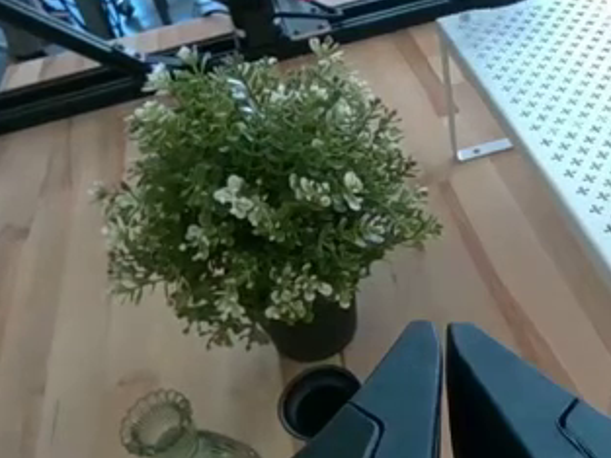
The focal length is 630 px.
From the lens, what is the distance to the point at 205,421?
45.1cm

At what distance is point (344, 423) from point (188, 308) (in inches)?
11.42

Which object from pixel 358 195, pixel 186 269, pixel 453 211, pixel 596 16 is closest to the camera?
pixel 358 195

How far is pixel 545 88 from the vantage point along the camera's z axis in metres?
0.40

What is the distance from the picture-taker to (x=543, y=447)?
0.06 m

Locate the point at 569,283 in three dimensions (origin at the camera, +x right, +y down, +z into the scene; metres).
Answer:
(0.198, 0.041, 0.456)

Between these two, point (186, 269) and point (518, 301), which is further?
point (518, 301)

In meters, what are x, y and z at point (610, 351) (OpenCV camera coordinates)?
(0.206, 0.083, 0.405)

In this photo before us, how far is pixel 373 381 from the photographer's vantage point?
0.08 metres

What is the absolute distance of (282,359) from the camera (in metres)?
0.47

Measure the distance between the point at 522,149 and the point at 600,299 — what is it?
0.14 metres

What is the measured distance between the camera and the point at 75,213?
2.201 ft

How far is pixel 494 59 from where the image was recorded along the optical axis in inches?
17.41

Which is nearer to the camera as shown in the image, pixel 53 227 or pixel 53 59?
pixel 53 227

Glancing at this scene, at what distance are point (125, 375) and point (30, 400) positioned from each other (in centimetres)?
7.3

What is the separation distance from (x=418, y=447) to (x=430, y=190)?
519 mm

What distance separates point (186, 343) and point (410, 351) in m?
0.44

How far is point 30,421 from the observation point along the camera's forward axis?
49.0 centimetres

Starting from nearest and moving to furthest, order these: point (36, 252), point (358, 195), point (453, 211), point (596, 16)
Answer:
point (358, 195) < point (596, 16) < point (453, 211) < point (36, 252)

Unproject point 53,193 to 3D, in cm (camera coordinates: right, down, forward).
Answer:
(-25.6, -3.5, 70.3)

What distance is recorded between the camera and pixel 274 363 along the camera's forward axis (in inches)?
18.61

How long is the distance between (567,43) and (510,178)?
0.15 meters

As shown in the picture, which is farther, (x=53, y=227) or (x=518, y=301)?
(x=53, y=227)
